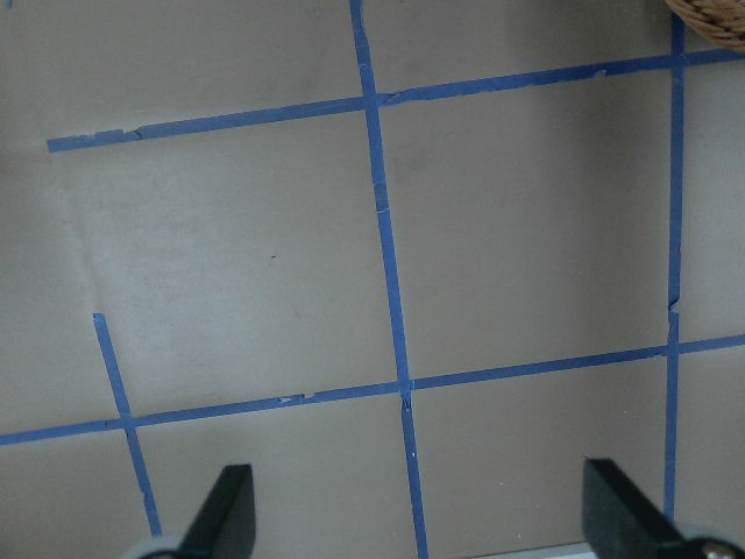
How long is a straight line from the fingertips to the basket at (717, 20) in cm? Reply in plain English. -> Something like 35 cm.
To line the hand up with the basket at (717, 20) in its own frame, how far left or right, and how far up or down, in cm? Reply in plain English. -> It's 20 cm to the right and 20 cm up in the gripper's frame.
